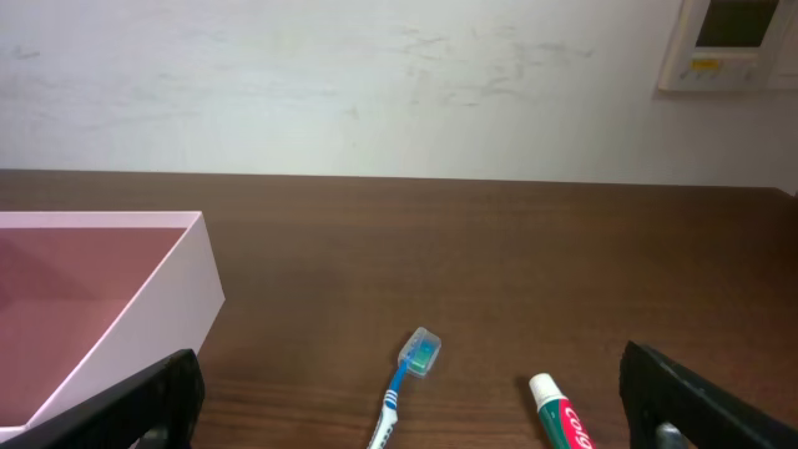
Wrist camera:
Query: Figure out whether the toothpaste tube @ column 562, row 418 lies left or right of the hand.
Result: Right.
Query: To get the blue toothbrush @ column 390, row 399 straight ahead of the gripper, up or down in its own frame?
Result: Down.
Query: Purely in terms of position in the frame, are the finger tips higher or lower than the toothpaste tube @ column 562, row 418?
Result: Higher.
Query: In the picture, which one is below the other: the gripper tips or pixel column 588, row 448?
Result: Pixel column 588, row 448.
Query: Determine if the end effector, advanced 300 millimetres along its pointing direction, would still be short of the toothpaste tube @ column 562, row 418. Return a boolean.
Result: False
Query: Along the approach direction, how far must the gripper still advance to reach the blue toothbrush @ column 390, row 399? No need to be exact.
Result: 0.13 metres.
